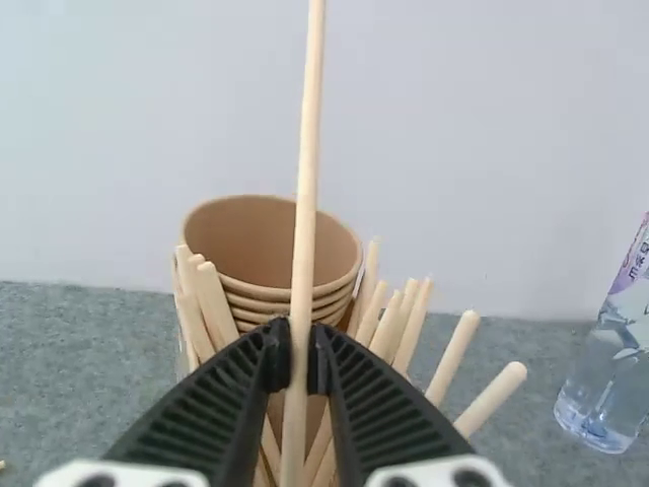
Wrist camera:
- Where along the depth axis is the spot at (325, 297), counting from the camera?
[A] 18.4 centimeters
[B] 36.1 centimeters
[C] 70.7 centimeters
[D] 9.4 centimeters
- [A] 18.4 centimeters
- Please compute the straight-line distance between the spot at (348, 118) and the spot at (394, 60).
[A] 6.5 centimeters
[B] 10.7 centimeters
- [A] 6.5 centimeters
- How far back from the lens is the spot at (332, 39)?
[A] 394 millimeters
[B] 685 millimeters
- [A] 394 millimeters
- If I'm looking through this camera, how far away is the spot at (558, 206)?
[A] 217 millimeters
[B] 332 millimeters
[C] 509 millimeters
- [C] 509 millimeters
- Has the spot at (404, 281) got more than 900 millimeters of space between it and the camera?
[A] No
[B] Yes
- [A] No
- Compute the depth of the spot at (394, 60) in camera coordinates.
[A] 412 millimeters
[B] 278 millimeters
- [A] 412 millimeters
